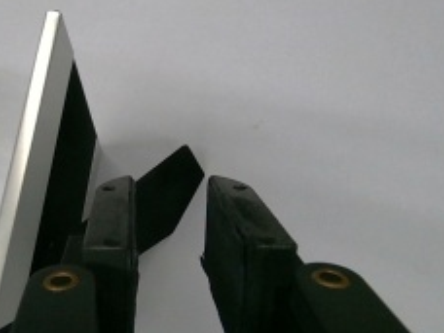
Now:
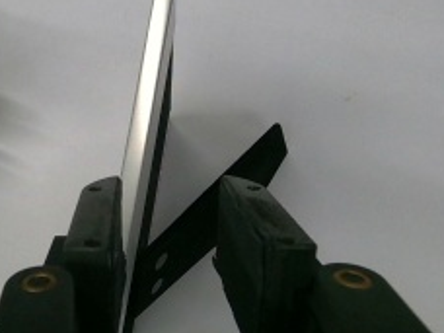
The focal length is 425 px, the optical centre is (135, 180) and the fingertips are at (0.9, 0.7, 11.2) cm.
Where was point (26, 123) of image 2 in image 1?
out of view
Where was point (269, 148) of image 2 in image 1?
[181, 167]
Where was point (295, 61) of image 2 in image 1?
[208, 94]
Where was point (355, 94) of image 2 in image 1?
[262, 123]
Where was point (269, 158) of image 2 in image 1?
[184, 176]
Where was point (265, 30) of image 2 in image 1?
[182, 69]
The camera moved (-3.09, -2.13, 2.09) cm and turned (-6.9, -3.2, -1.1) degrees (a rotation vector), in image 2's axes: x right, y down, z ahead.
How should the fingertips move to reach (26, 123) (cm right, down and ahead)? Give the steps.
Same point in image 1: out of view, so can't triangulate
Depth ≈ 31.5 cm
Right of the camera = (x - centre x) × depth / focal length = (26 - 135) × 31.5 / 425 = -8.1 cm
Down from the camera = (y - centre y) × depth / focal length = (123 - 180) × 31.5 / 425 = -4.2 cm
Offset = (right, down, depth) - fingertips = (-8.1, -4.2, 31.5) - (0.9, 0.7, 11.2) = (-9.0, -4.9, 20.3) cm
Between the fingers? no
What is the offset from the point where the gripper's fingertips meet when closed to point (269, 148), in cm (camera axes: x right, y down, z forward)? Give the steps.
Same point in image 1: (181, 167)
Lens distortion: small
Corrected for the turn = (181, 167) rotated by (6.9, 3.2, 1.1) degrees = (207, 116)
Parallax in x = 207 - 269 = -62 px
Pixels from centre = 207 - 135 = 72 px
Depth = (focal length × move right - pixels from centre × move ahead) / parallax = (425 × (-3.09) - 72 × 2.09) / (-62) = (-1313.25 - 150.48) / (-62) = -1463.73 / (-62) = 23.6 cm
Right of the camera = (x - centre x) × depth / focal length = (269 - 135) × 23.6 / 425 = 7.4 cm
Down from the camera = (y - centre y) × depth / focal length = (148 - 180) × 23.6 / 425 = -1.8 cm
Offset = (right, down, depth) - fingertips = (7.4, -1.8, 23.6) - (0.9, 0.7, 11.2) = (6.5, -2.5, 12.4) cm
Between the fingers? no
